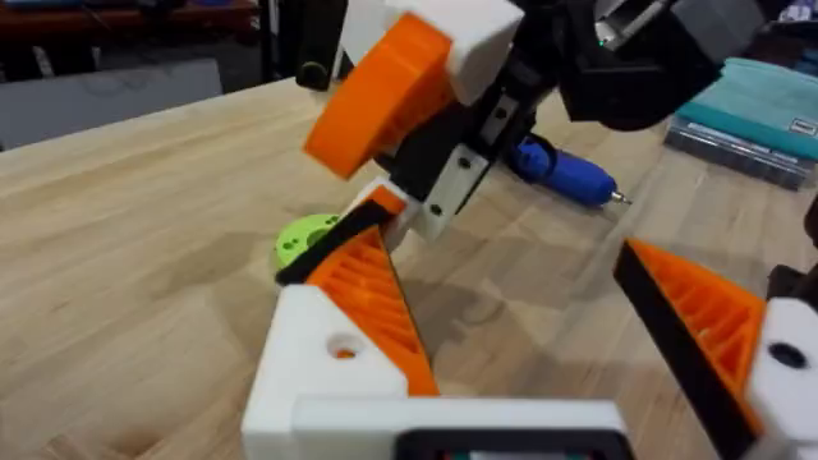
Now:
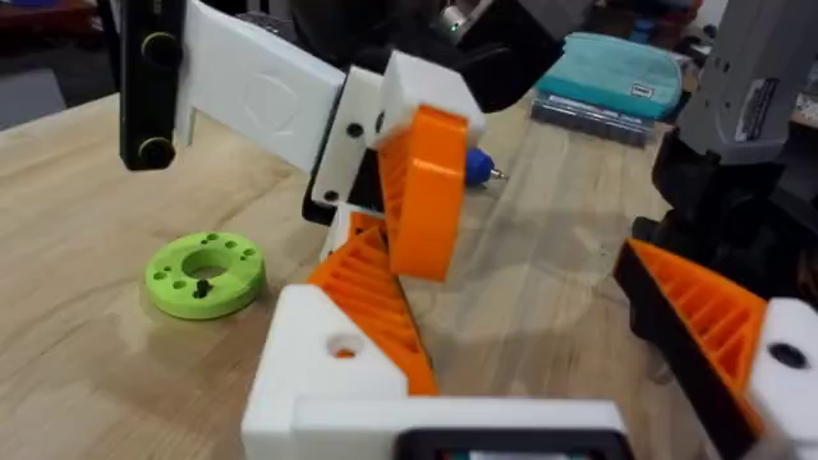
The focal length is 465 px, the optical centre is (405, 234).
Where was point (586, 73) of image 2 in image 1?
[740, 103]
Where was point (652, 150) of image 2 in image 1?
[807, 194]
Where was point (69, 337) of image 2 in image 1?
[210, 286]
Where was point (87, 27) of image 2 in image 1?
[247, 25]
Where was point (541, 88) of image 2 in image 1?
[680, 114]
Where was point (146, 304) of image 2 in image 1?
[274, 269]
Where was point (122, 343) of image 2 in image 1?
[250, 298]
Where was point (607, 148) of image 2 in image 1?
[751, 186]
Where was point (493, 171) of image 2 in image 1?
[615, 194]
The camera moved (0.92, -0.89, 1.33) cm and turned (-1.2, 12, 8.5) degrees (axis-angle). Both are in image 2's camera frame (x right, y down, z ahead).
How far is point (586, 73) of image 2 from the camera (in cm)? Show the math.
Same point in image 1: (740, 103)
Lens distortion: small
With the camera's turn undone = (740, 103) rotated by (1.2, -12, -8.5) degrees = (591, 71)
Parallax in x = 591 - 586 = 5 px, too small to triangulate
Estimated depth: about 76.0 cm
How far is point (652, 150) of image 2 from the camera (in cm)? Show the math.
Same point in image 1: (807, 194)
Lens distortion: small
With the camera's turn undone = (807, 194) rotated by (1.2, -12, -8.5) degrees = (653, 146)
Parallax in y = 146 - 150 = -4 px, too small to triangulate
Estimated depth: about 74.2 cm
